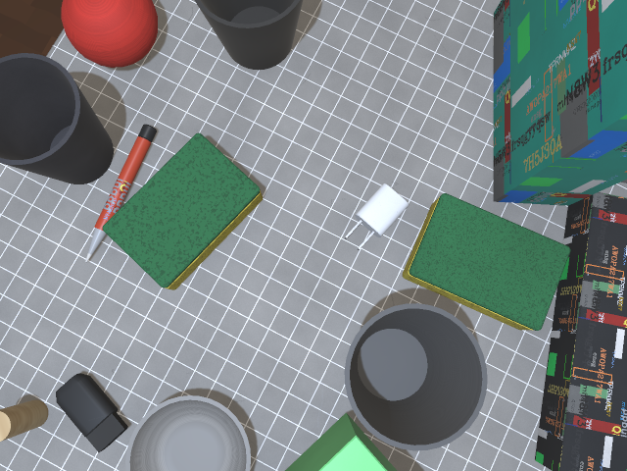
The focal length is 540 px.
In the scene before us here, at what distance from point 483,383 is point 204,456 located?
0.673ft

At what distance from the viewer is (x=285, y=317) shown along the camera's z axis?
409 millimetres

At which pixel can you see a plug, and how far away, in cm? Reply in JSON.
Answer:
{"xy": [90, 410], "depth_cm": 37.9}

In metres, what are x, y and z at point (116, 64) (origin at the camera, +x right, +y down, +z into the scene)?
(-0.149, -0.129, 0.410)

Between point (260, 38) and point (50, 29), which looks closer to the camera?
point (260, 38)

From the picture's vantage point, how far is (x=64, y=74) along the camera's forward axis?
342 millimetres

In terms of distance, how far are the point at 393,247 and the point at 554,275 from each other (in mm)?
116

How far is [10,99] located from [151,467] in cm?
27.2

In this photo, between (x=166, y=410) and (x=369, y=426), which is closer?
(x=369, y=426)

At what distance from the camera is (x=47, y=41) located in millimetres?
1453

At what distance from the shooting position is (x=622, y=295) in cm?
37.5

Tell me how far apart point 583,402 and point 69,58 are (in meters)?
0.462

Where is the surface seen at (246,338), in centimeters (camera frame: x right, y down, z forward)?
(-5.0, 7.7, 40.6)

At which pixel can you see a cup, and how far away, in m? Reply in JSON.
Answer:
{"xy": [415, 377], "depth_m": 0.399}

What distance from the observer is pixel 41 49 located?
144.9cm

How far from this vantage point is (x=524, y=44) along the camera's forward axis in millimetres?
377

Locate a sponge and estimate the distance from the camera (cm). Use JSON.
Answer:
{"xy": [487, 263], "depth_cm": 38.2}

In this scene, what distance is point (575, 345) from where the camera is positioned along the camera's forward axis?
36.9 centimetres

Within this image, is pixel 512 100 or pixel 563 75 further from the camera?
pixel 512 100

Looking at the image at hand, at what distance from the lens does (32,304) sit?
40.9 cm
